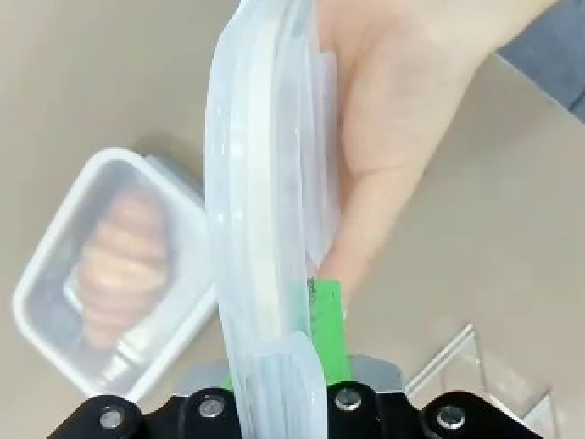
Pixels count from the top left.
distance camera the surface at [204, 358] About 489 mm.
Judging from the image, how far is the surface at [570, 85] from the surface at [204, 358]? About 1027 mm, straight-line.
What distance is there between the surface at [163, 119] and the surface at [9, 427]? ~377 mm
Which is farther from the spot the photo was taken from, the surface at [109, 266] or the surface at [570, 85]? Farther: the surface at [570, 85]
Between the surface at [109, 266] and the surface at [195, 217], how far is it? 101 mm
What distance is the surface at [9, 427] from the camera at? Roughly 585 mm.
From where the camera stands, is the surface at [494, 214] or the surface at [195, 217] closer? The surface at [494, 214], it seems.
